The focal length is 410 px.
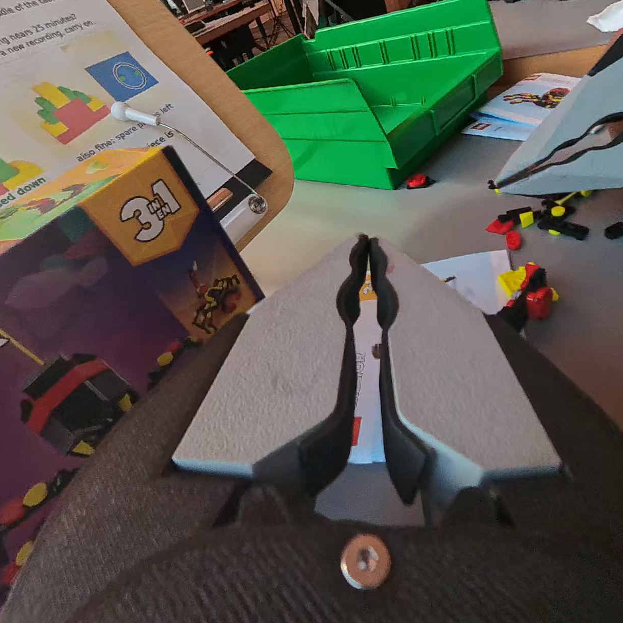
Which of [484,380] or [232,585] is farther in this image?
[484,380]

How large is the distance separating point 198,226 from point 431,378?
11.8 cm

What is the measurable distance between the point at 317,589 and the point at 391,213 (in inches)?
11.98

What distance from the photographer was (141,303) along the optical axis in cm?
15.2

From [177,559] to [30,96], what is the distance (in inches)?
9.83

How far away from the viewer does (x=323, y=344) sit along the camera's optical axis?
8.8 cm

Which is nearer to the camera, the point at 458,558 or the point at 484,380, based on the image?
the point at 458,558

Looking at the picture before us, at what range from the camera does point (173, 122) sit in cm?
25.7

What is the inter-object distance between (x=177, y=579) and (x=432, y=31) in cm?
50.9

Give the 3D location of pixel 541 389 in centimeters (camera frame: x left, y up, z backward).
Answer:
(-4.4, -1.4, -7.3)

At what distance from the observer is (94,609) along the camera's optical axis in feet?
0.174

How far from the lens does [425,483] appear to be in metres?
0.075

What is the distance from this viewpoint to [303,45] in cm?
54.4

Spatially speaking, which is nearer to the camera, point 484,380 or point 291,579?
point 291,579

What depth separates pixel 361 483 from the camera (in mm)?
182

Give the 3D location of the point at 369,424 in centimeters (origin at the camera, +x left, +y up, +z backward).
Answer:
(-2.9, -5.2, -19.6)

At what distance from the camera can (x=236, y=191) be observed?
0.878ft

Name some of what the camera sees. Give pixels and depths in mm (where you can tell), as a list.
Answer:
- wooden board (221, 85): 286 mm
- green plastic bin (384, 106)
- white booklet (468, 274): 239 mm
- purple set box (58, 342): 135 mm
